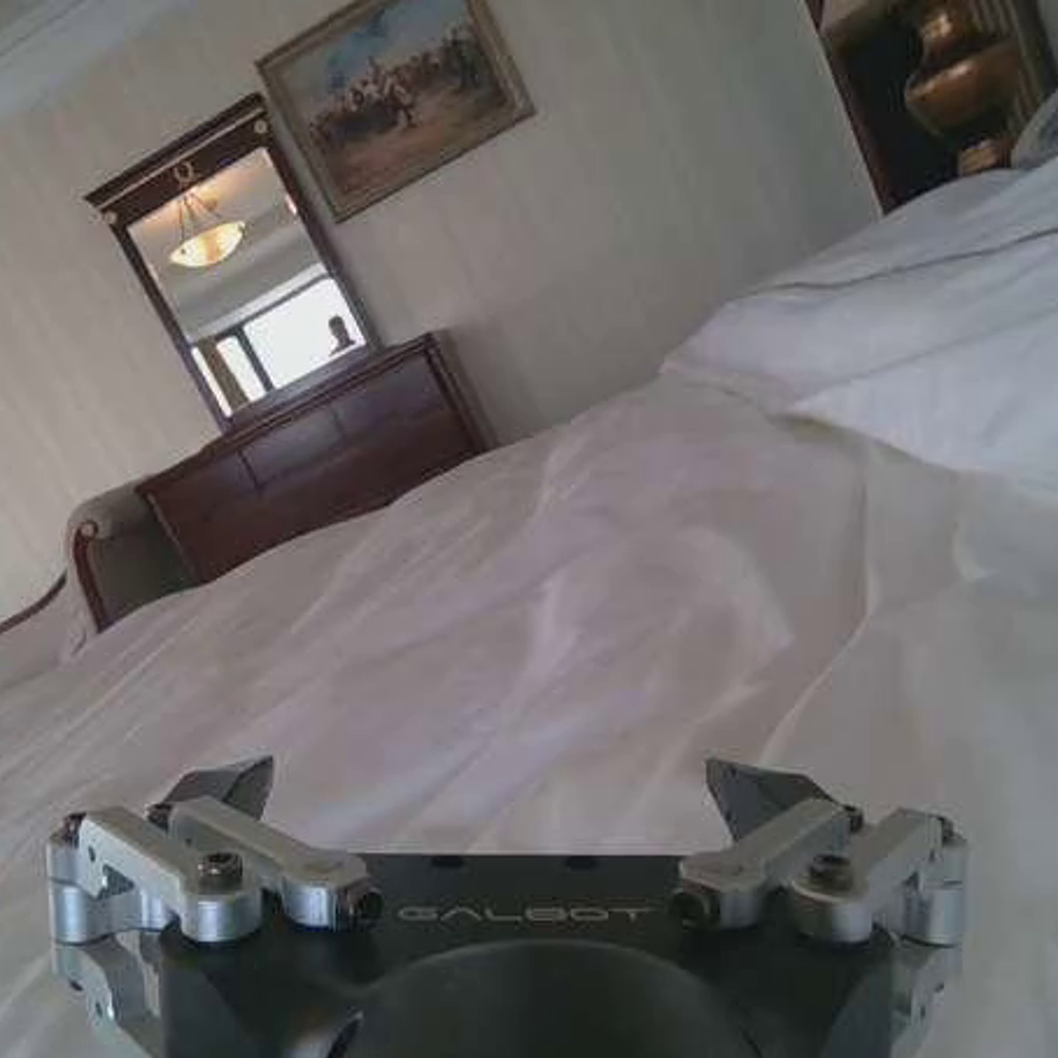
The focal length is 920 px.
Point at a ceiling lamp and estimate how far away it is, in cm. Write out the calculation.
Position in the image: (208, 238)
Endpoints: (184, 266), (216, 209)
Size in the image = √((216 - 184)² + (266 - 209)²) = 65 px
True size ≈ 23.8 cm
Distance = focal length × true size / size in the image = 920 × 23.8 / 65 = 336.9 cm
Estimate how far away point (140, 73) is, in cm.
324.7
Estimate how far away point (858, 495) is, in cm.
57.1
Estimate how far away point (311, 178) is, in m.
3.288
